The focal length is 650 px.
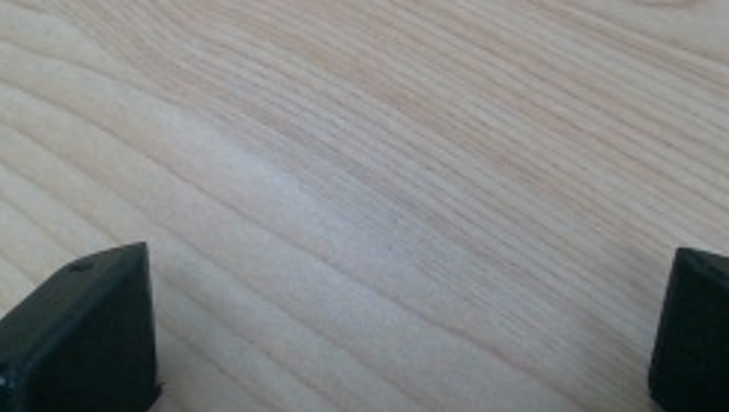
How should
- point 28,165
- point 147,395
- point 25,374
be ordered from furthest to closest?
point 28,165 → point 147,395 → point 25,374

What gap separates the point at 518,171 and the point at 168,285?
67mm

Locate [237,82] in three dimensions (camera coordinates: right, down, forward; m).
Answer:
(-0.026, -0.025, 0.133)

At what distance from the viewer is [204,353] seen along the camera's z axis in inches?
4.03

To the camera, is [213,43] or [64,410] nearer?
[64,410]

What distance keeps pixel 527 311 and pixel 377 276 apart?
0.084 ft

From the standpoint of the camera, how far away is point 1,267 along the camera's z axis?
10.9cm

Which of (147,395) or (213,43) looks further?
(213,43)

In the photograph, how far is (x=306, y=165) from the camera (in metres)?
0.122

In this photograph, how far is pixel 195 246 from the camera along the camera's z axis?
11.3cm

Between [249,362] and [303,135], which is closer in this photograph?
[249,362]

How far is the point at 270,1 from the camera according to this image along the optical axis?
145mm

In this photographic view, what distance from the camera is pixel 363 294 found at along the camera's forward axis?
4.28 inches

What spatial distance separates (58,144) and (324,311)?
0.204 ft

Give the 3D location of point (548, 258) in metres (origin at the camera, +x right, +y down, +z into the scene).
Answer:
(0.032, 0.009, 0.114)

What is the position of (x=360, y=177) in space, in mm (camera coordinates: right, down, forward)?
(-1, -5, 121)

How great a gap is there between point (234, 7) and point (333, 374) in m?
0.085

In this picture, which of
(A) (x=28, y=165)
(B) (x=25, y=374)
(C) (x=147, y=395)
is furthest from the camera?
(A) (x=28, y=165)

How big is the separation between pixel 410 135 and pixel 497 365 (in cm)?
4.7

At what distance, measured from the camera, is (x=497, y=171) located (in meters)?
0.123

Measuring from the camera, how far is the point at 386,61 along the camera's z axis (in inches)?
5.39

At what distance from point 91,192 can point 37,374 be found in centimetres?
6.2

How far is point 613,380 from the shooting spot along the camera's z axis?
10.2 centimetres
